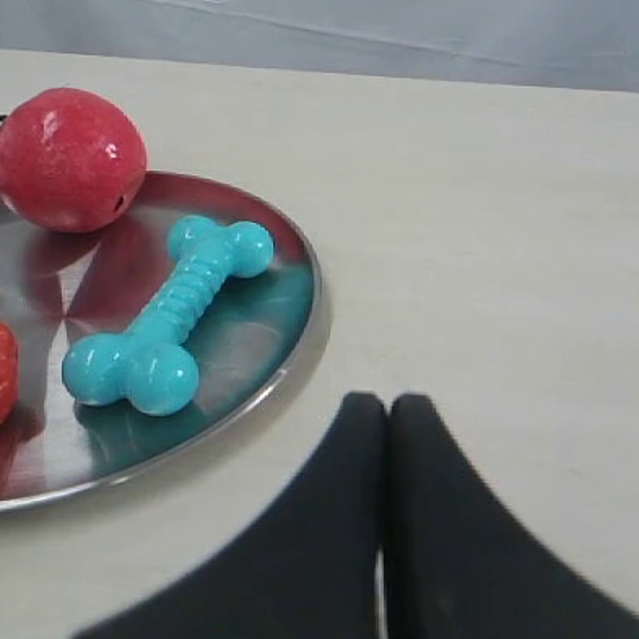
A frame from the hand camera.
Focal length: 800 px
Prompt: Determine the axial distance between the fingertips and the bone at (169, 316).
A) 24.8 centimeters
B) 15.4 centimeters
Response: A

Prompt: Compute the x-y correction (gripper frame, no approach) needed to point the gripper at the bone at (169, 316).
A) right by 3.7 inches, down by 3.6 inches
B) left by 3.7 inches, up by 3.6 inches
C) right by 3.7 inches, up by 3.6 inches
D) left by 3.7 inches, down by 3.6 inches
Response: D

